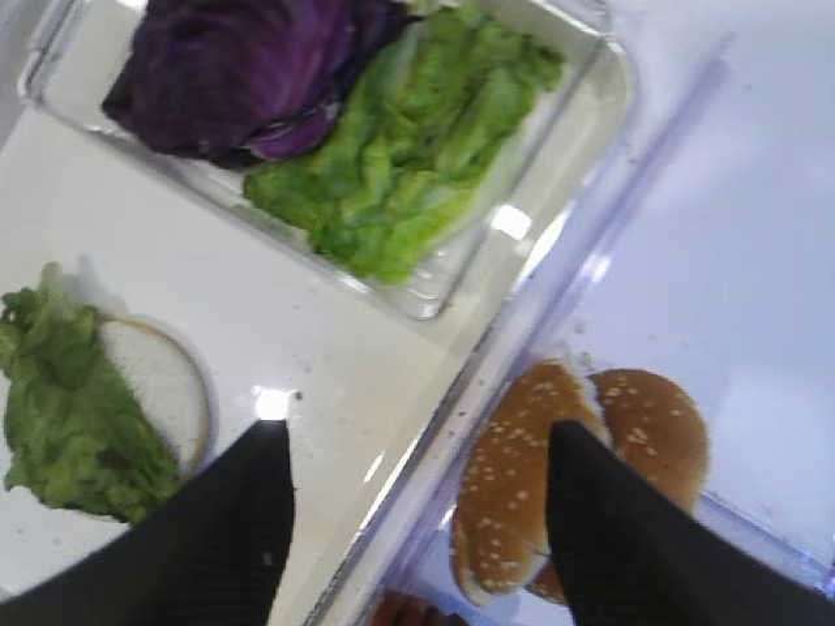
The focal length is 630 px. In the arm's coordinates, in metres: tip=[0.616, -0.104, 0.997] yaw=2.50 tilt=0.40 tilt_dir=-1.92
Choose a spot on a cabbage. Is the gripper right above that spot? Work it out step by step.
Cabbage: pixel (232, 84)
Spot straight below the gripper: (463, 369)
Error right in the image ≈ -0.091 m
Error up in the image ≈ 0.117 m
Image right, in the arm's axes = (cos(yaw), sin(yaw)) = (cos(2.50), sin(2.50)) = (-0.801, 0.598)
Image up, in the arm's axes = (-sin(yaw), cos(yaw)) = (-0.598, -0.801)
Move = error right × image right + error up × image up = -0.091 × (-0.801, 0.598) + 0.117 × (-0.598, -0.801) = (0.003, -0.148) m
New position = tip + move = (0.616, -0.104) + (0.003, -0.148) = (0.619, -0.252) m
Distance to move = √(0.003² + (-0.148)²) = 0.148 m
Lined up (within 0.02 m)? 0.148 ≥ 0.02, so no
